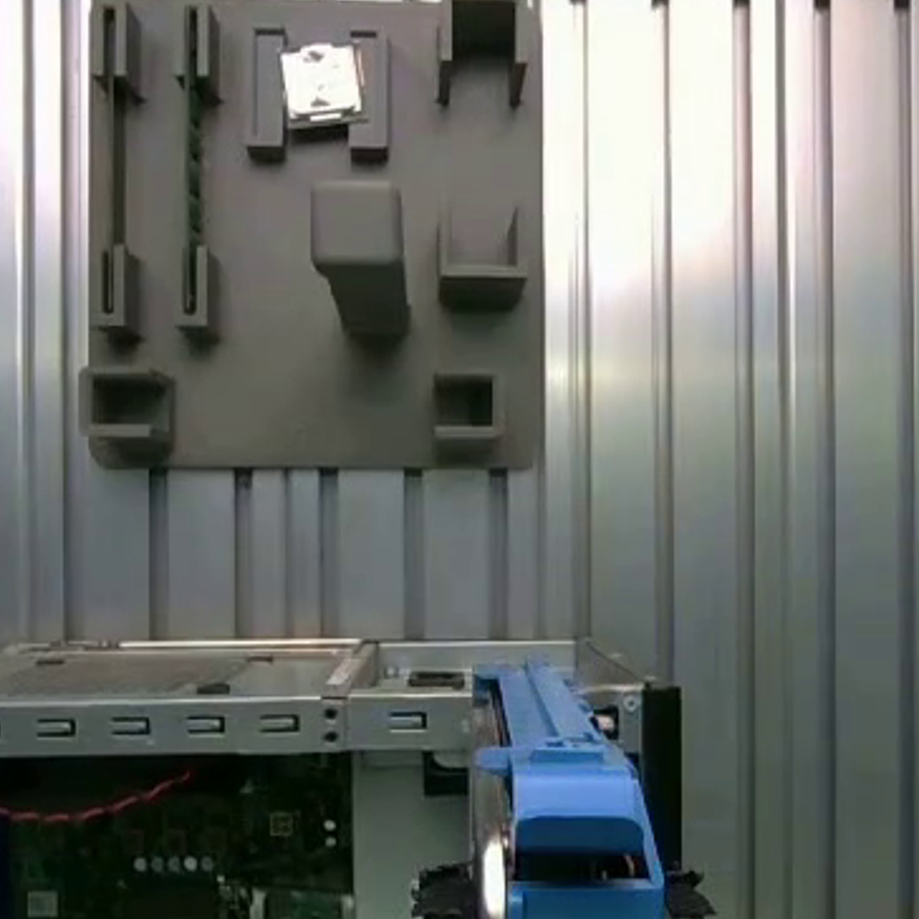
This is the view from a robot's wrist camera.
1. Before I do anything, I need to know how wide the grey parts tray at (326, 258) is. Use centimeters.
The real-world width of the grey parts tray at (326, 258) is close to 20.6 cm.
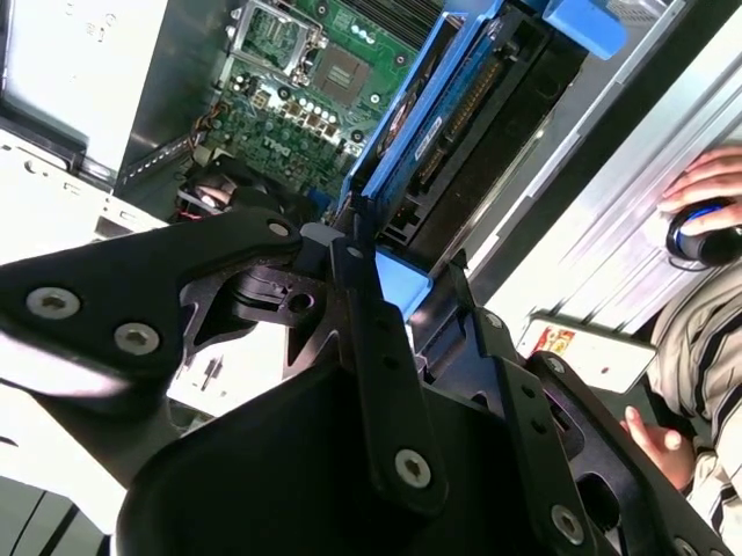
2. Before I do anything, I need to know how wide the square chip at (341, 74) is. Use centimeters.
The real-world width of the square chip at (341, 74) is close to 4.0 cm.
